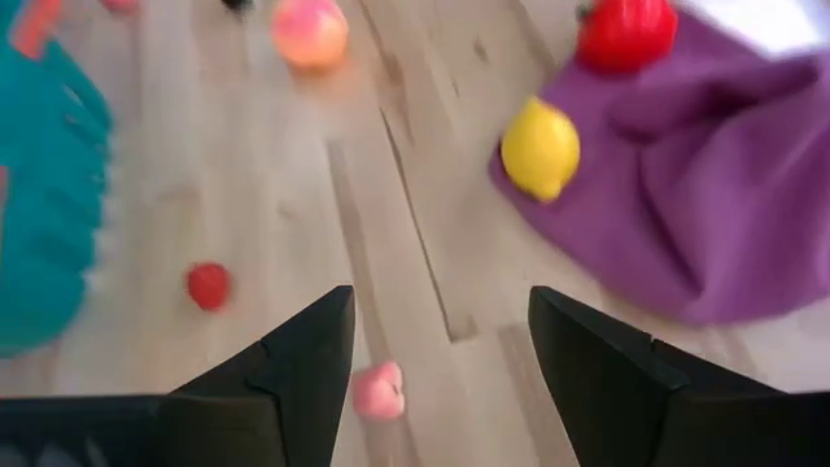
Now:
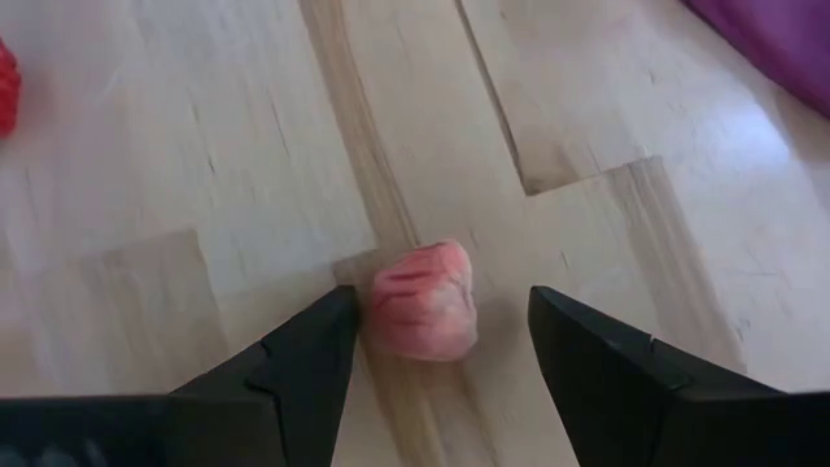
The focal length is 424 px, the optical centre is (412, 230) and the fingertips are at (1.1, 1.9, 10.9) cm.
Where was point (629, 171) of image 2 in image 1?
[509, 330]
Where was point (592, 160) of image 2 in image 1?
[488, 322]
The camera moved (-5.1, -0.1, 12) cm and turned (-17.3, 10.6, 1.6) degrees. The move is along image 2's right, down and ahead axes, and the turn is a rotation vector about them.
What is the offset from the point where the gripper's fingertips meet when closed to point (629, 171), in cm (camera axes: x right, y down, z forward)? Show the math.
In image 1: (509, 330)
Lens distortion: small
With the camera's turn undone = (509, 330) rotated by (17.3, -10.6, -1.6) degrees = (428, 197)
Shift in x = 428 − 629 = -201 px
Pixels from centre = 428 − 412 = 16 px
Depth = (focal length × move right − pixels from centre × move ahead) ÷ shift = (424 × (-5.1) − 16 × 12) ÷ (-201) = (-2162.4 − 192) ÷ (-201) = -2354.4 ÷ (-201) = 11.7 cm
Right of the camera = (x − centre x) × depth ÷ focal length = (629 − 412) × 11.7 ÷ 424 = 6.0 cm
Down from the camera = (y − centre y) × depth ÷ focal length = (171 − 230) × 11.7 ÷ 424 = -1.6 cm
From the fingertips = (right, down, depth) − fingertips = (6.0, -1.6, 11.7) − (1.1, 1.9, 10.9) = (4.9, -3.5, 0.8) cm
Between the fingers? no
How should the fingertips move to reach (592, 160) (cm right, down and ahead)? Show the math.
In image 1: (488, 322)
Lens distortion: small
With the camera's turn undone = (488, 322) rotated by (17.3, -10.6, -1.6) degrees = (408, 191)
Shift in x = 408 − 592 = -184 px
Pixels from centre = 408 − 412 = -4 px
Depth = (focal length × move right − pixels from centre × move ahead) ÷ shift = (424 × (-5.1) − (-4) × 12) ÷ (-184) = (-2162.4 − (-48)) ÷ (-184) = -2114.4 ÷ (-184) = 11.5 cm
Right of the camera = (x − centre x) × depth ÷ focal length = (592 − 412) × 11.5 ÷ 424 = 4.9 cm
Down from the camera = (y − centre y) × depth ÷ focal length = (160 − 230) × 11.5 ÷ 424 = -1.9 cm
From the fingertips = (right, down, depth) − fingertips = (4.9, -1.9, 11.5) − (1.1, 1.9, 10.9) = (3.8, -3.8, 0.6) cm
Between the fingers? no
